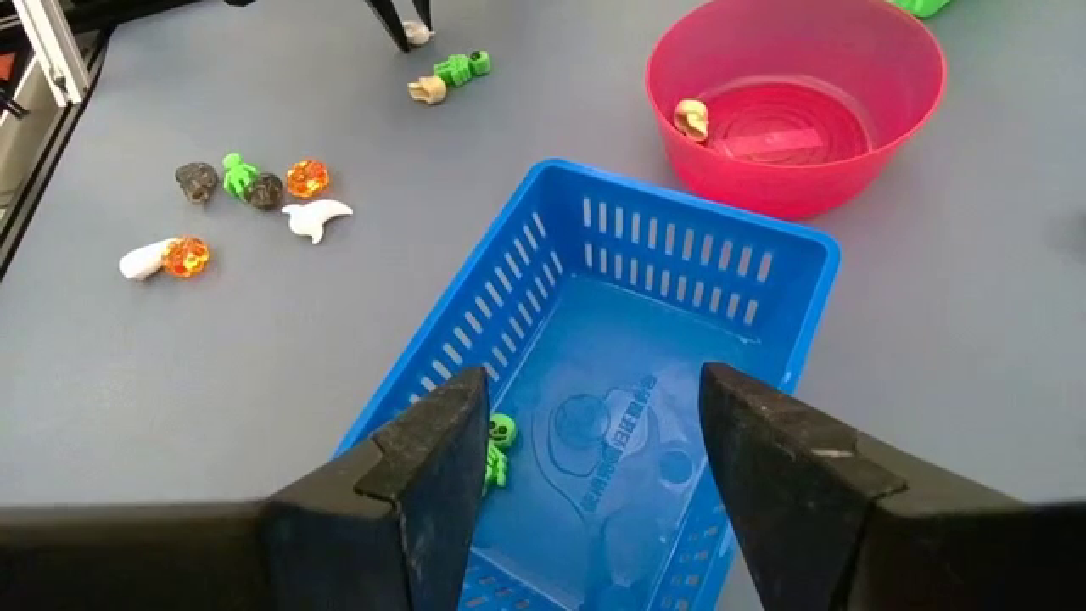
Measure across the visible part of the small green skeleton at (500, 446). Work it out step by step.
Physical size ≈ 2.6 cm
Edge pixels: (497, 485), (504, 414)
Size in the image = √((504 - 497)² + (485 - 414)²) = 71 px
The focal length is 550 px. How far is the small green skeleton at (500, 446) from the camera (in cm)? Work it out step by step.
Distance from the camera = focal length × physical size / size in the image = 550 × 2.6 / 71 = 20.1 cm
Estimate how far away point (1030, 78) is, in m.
0.26
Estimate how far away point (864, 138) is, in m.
0.26
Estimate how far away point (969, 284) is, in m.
0.22
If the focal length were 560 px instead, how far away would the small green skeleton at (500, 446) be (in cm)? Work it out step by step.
Distance from the camera = focal length × physical size / size in the image = 560 × 2.6 / 71 = 20.5 cm
